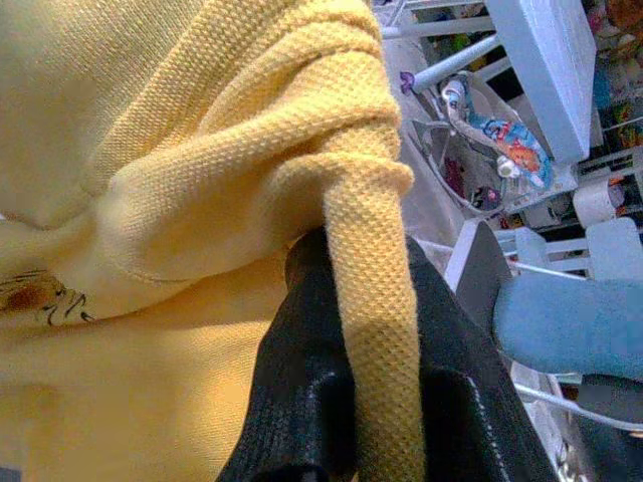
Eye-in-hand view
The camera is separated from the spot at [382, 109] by 62 mm.
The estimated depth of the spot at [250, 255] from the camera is 92 mm.
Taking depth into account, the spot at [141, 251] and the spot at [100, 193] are 19 mm apart.
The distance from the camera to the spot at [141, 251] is 94 mm.
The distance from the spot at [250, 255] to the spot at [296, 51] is 46 mm.
